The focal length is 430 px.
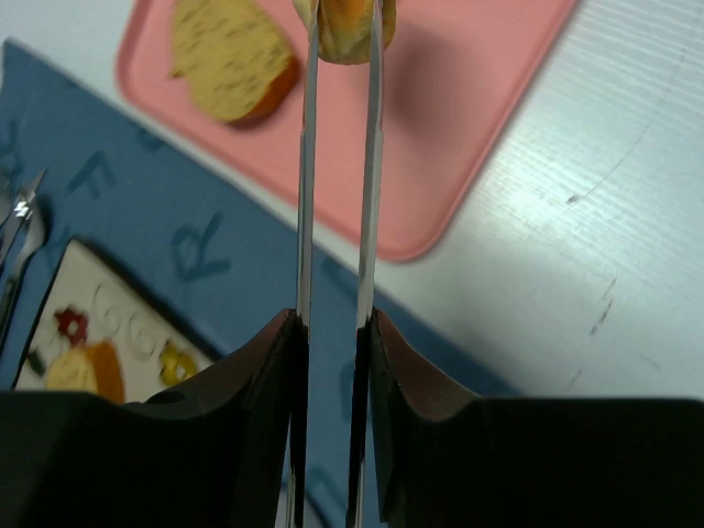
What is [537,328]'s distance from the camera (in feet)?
0.807

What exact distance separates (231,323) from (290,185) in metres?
0.114

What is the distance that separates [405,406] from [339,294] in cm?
21.8

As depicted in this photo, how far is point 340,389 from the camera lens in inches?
11.52

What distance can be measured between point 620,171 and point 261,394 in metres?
0.228

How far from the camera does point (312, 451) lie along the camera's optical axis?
0.996ft

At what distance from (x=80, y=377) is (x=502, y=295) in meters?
0.335

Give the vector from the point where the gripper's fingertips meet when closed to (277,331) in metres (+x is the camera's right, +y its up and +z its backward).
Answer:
(-0.015, -0.001, 0.029)

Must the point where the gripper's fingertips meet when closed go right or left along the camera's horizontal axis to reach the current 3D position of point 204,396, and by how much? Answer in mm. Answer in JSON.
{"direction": "left", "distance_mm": 20}

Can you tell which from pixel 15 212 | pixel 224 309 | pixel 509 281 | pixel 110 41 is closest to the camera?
pixel 509 281

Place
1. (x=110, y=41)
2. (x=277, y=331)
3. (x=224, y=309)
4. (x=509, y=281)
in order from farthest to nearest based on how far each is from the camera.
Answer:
1. (x=110, y=41)
2. (x=224, y=309)
3. (x=509, y=281)
4. (x=277, y=331)

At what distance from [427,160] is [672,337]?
164 mm

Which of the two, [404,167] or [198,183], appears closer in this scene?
[404,167]

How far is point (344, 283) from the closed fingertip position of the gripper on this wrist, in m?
0.135

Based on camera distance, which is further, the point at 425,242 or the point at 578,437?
the point at 425,242

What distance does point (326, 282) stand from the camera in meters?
0.290

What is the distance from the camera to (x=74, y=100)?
384 millimetres

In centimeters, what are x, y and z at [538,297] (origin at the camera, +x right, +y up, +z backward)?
(10.6, -1.5, -24.5)

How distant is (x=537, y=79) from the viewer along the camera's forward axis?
0.240 metres

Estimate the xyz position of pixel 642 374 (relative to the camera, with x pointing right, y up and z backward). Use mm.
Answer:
(155, -55, -227)

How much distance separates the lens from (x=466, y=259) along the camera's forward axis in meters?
0.259

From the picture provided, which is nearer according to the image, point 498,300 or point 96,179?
point 498,300

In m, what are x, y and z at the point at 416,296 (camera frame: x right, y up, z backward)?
(0.040, -0.016, -0.271)

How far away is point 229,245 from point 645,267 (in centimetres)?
26.6

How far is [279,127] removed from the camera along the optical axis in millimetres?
303

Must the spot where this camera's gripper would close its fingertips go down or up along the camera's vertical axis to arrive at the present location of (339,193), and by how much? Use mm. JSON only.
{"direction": "up", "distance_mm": 68}

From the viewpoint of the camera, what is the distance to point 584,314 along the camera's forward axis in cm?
23.7
